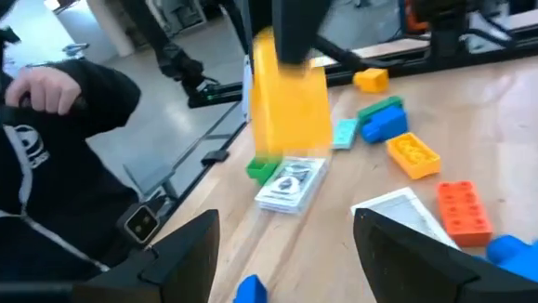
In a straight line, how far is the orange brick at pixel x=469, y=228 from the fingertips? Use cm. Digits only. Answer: 23.1
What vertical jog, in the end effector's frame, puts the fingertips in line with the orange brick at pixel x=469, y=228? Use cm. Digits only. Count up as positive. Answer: -8.3
